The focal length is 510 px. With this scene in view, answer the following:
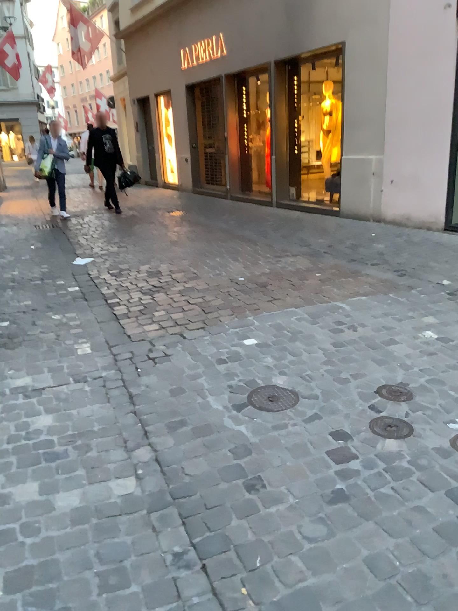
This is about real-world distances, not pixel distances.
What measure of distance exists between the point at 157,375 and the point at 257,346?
0.65 metres

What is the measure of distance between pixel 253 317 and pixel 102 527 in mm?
2060

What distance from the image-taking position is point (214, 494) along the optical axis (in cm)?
186

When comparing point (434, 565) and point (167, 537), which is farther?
point (167, 537)

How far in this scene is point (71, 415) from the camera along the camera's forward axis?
2.43m

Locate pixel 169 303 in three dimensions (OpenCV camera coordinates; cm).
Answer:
(-46, 3, 402)

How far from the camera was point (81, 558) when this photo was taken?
1.61 m

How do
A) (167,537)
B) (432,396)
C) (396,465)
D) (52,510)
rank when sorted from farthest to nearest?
(432,396) > (396,465) > (52,510) > (167,537)

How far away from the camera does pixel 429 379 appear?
2570mm

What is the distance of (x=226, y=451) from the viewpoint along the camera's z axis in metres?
2.11

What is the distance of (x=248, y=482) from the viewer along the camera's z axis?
191 centimetres

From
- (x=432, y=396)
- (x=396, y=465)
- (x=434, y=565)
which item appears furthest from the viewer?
(x=432, y=396)

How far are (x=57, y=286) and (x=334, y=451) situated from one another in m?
3.40

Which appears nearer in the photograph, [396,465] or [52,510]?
[52,510]

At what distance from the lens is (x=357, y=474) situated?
1897 millimetres

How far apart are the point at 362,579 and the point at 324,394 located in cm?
108

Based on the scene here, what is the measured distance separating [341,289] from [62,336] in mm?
2176

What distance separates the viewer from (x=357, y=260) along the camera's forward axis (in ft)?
16.3

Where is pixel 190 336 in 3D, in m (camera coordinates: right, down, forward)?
(-0.24, 0.25, 3.33)

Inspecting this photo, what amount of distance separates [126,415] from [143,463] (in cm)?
41

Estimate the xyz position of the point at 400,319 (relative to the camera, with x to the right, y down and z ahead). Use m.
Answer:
(1.15, 0.14, 3.39)

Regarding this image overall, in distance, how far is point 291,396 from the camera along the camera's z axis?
2.50m
